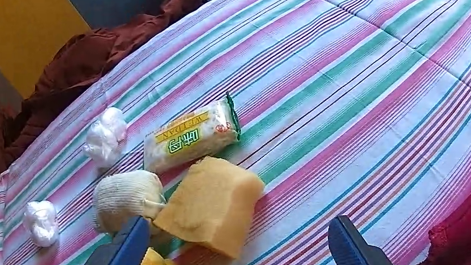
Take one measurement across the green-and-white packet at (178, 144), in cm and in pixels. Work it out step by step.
Actual size: about 10.0 cm
Edge pixels: (143, 163), (236, 115)
Apparent size = sqrt((236 - 143)^2 + (163 - 115)^2) = 105 px
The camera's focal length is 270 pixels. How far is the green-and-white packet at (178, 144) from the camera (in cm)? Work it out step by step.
Distance from the camera = focal length * actual size / apparent size = 270 * 10.0 / 105 = 25.7 cm
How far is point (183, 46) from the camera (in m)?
0.363
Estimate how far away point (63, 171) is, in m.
0.326
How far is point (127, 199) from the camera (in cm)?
20.3
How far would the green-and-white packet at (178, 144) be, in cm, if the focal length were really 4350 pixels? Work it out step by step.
Distance from the camera = focal length * actual size / apparent size = 4350 * 10.0 / 105 = 414.3 cm
